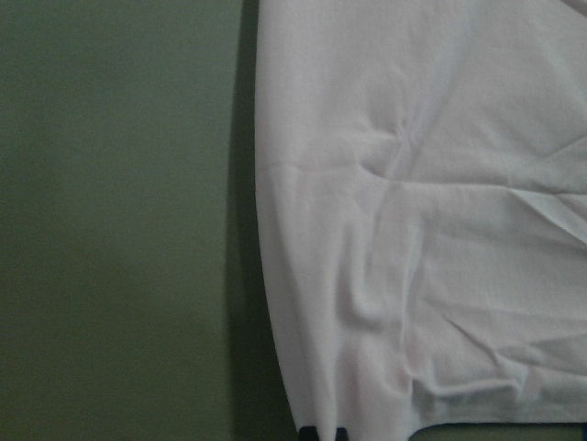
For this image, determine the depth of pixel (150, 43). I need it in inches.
Its depth is about 7.1in.

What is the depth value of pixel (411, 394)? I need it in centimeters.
18.3cm from the camera.

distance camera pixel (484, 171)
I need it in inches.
It's 8.1in away.

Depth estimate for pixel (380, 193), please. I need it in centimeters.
It's roughly 19.3cm from the lens.

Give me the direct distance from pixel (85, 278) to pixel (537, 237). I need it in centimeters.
About 20.5cm apart.

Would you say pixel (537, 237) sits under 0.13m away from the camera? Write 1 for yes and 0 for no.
0

